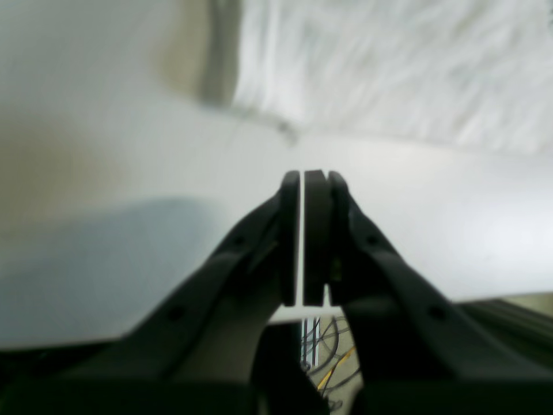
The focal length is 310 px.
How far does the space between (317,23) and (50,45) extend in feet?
0.369

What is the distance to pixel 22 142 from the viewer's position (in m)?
0.127

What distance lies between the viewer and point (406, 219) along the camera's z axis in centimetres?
17.2

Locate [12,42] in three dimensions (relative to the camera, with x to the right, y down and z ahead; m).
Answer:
(-0.096, -0.060, 0.124)

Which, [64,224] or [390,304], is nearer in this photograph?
[390,304]

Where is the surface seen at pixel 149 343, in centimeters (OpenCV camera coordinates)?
(-2.2, 2.4, 5.8)

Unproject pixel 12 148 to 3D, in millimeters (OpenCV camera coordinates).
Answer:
(-97, -22, 126)

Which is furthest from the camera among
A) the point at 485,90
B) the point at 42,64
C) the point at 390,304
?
the point at 485,90

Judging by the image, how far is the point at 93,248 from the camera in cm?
13.4

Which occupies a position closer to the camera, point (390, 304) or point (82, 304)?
point (390, 304)

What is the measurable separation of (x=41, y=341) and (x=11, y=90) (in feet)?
0.315

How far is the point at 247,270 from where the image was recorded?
0.079 metres

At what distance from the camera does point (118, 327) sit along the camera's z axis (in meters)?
0.138

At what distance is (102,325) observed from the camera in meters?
0.136

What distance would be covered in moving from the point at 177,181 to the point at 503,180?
19.8cm

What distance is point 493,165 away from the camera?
0.616 ft

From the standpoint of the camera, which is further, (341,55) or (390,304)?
(341,55)

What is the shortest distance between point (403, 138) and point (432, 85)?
0.038 metres

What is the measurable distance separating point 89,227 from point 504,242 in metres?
0.236

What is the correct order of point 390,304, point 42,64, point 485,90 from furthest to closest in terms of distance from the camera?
1. point 485,90
2. point 42,64
3. point 390,304

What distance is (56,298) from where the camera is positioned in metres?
0.132

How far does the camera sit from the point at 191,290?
0.070 metres

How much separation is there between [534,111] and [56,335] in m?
0.296
